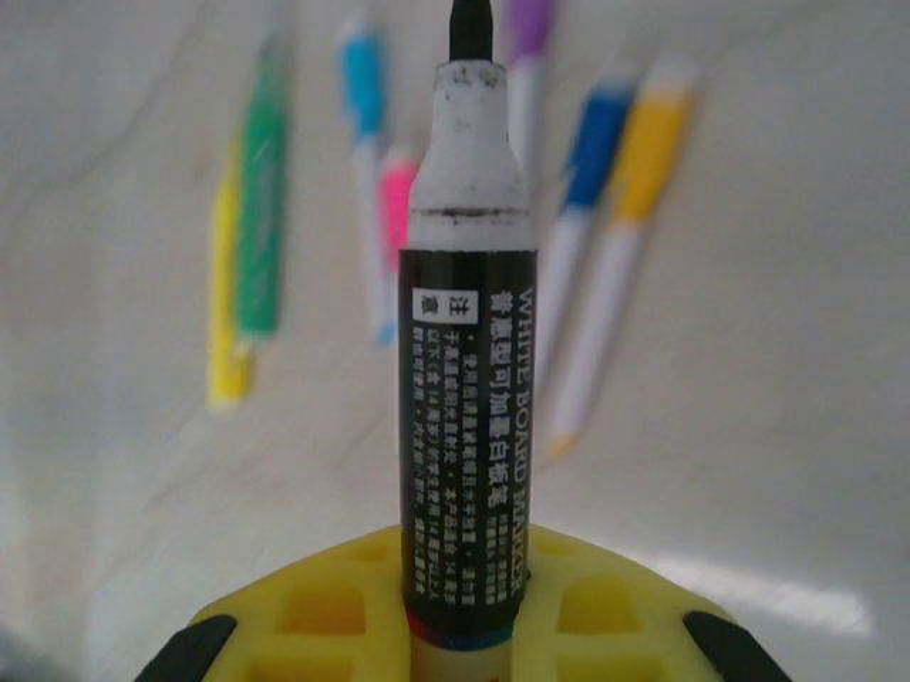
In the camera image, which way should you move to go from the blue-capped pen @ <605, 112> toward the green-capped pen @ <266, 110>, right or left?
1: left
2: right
1

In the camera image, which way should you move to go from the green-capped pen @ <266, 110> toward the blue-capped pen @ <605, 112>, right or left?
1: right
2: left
1

